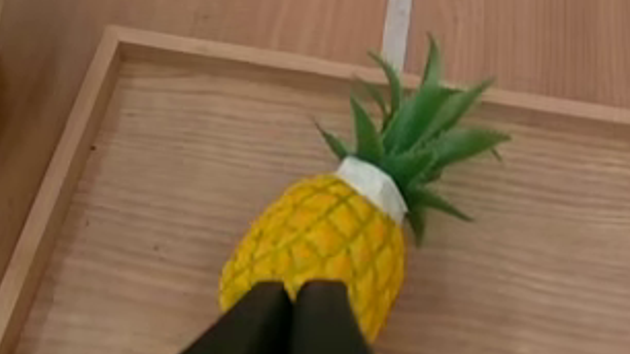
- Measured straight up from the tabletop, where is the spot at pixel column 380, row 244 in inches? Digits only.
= 2.2
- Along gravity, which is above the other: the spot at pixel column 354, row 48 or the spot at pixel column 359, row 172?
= spot at pixel column 359, row 172
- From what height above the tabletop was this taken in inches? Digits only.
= 12.6
